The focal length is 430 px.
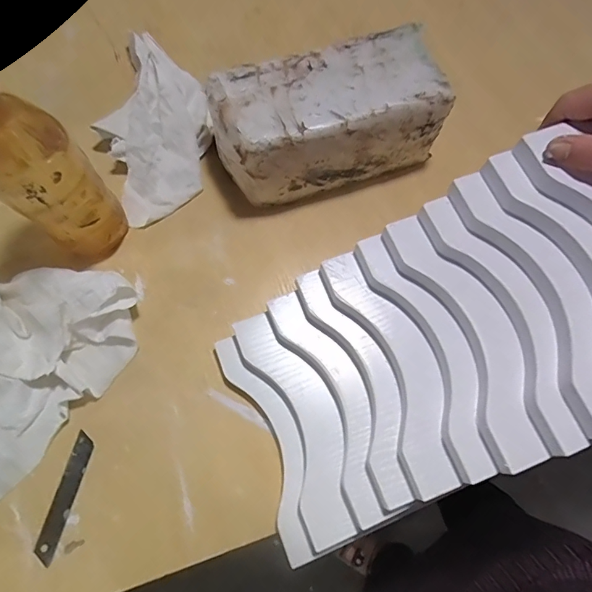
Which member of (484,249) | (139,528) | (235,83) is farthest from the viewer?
(235,83)

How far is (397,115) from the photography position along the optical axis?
388 mm

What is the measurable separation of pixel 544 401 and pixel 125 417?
0.335m

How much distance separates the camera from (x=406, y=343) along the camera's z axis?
1.102 feet

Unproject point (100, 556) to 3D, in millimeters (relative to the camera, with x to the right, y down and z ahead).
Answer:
(-158, 210, 344)

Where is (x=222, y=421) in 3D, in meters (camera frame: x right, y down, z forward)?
(-0.066, 0.111, 0.380)

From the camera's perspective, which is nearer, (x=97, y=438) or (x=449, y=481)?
(x=449, y=481)

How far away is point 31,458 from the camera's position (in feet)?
1.188

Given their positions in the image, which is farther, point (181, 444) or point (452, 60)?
point (452, 60)

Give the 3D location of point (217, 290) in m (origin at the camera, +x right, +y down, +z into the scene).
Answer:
(-0.078, -0.005, 0.426)

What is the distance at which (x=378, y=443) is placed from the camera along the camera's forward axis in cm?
32.8

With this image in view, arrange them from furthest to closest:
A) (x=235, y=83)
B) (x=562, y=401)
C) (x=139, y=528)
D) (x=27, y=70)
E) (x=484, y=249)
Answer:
(x=27, y=70) > (x=235, y=83) > (x=139, y=528) > (x=484, y=249) > (x=562, y=401)

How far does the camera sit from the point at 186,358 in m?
0.402

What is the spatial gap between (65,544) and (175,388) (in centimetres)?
14.7

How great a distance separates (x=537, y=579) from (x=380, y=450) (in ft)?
1.111

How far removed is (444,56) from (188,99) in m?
0.334

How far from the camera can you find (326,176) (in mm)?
432

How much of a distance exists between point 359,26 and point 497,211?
0.383 meters

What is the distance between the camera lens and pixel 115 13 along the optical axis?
1.754ft

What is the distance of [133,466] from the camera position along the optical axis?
0.369 metres

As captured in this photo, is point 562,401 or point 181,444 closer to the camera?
point 562,401

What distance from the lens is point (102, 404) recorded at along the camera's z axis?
15.16 inches

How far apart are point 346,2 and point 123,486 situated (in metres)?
0.631
